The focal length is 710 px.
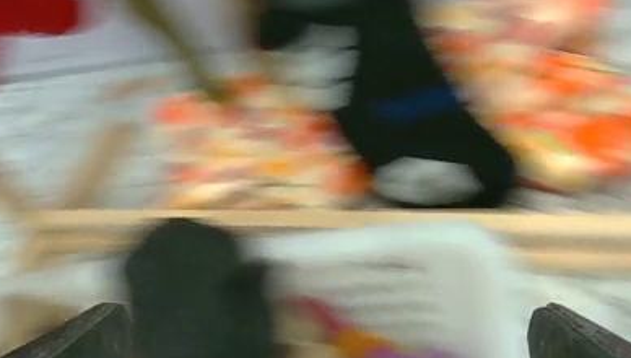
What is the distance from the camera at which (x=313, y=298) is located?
1.173ft

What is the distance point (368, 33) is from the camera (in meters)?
0.338

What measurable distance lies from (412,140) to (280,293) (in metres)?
0.112

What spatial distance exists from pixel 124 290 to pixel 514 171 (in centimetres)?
22.7

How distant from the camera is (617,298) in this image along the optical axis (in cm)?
38.1

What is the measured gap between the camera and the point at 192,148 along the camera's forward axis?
599 millimetres

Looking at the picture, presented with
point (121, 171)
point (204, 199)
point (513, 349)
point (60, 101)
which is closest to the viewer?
point (513, 349)

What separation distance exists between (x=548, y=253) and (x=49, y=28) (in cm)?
34.2

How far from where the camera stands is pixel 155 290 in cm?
35.7

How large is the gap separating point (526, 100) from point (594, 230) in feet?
0.441

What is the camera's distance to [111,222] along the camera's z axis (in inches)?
20.52

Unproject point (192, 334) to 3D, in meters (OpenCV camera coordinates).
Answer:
(-0.057, 0.072, 0.322)

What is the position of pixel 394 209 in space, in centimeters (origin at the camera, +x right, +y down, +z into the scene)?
(4.7, 1.8, 42.0)

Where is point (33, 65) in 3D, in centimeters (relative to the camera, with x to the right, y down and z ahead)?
(-33.2, -13.2, 84.6)

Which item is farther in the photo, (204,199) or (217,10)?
(217,10)

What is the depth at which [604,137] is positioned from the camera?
40.4cm

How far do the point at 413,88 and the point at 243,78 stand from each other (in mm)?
284

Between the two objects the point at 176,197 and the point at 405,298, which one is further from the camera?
the point at 176,197

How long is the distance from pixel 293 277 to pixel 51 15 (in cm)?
24.3

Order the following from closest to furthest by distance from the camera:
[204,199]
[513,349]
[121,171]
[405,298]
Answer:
[513,349] < [405,298] < [204,199] < [121,171]

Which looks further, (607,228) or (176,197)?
(176,197)

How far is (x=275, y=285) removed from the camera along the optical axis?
338 mm

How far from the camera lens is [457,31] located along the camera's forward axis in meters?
0.528
